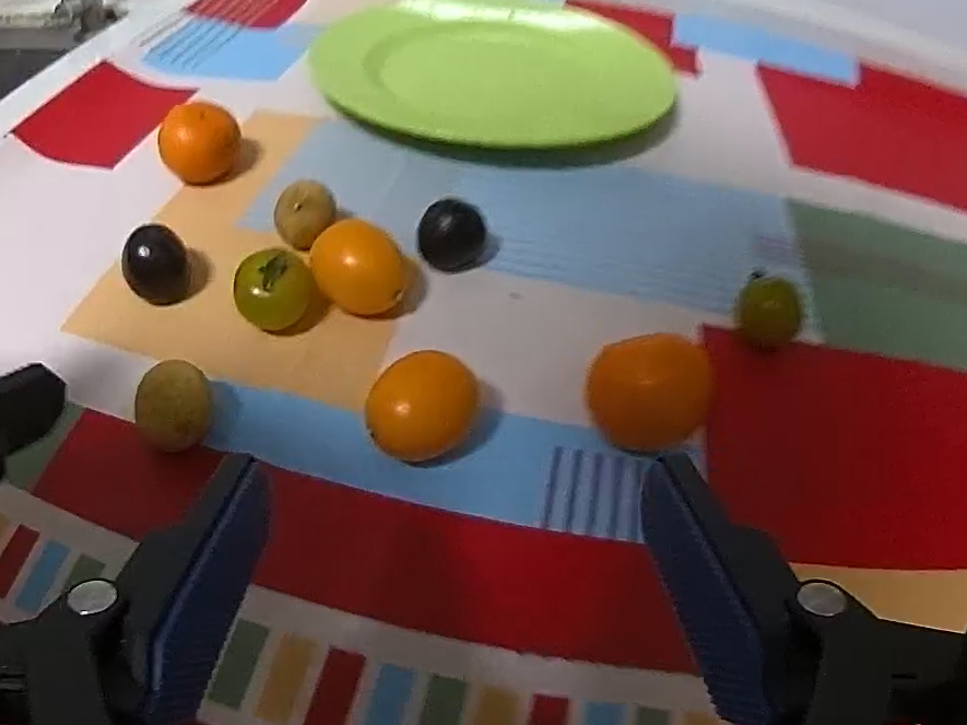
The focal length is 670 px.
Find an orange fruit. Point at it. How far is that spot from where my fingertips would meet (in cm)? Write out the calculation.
Where the fingertips would meet: pixel (461, 465), depth ≈ 12.9 cm
Orange fruit: pixel (649, 388), depth ≈ 18.4 cm
Ahead = object depth − fingertip depth = 18.4 − 12.9 = 5.5 cm
Right of the fingertips ≈ 5.4 cm
Down from the fingertips ≈ -0.6 cm
Distance = √(ahead² + right² + down²) = √(5.5² + 5.4² + (-0.6)²) = 7.7 cm
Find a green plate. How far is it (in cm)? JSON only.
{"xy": [491, 72], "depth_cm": 39.8}
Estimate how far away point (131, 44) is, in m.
0.40
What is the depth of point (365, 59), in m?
0.39
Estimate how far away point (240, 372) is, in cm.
22.1
